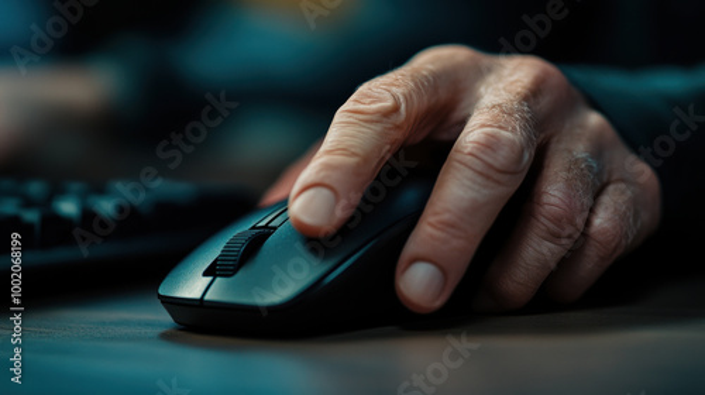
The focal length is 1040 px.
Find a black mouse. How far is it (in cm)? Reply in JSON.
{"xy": [302, 268], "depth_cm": 27.6}
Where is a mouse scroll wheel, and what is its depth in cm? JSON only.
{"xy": [237, 251], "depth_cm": 28.4}
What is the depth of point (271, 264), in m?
0.278
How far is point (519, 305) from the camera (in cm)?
31.5
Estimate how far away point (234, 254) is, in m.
0.284
